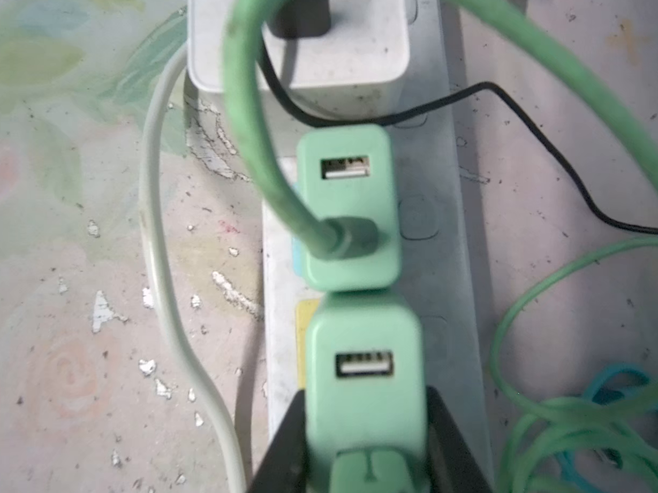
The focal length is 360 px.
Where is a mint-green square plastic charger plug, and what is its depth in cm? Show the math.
Location: (363, 366)
Opposite edges: (306, 398), (426, 397)
Apparent size = √((426 - 306)² + (398 - 397)²) = 120 px
Real size ≈ 2.5 cm
Depth = focal length × real size / apparent size = 360 × 2.5 / 120 = 7.5 cm
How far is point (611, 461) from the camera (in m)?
0.152
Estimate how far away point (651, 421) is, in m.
0.156
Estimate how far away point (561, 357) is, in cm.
16.0
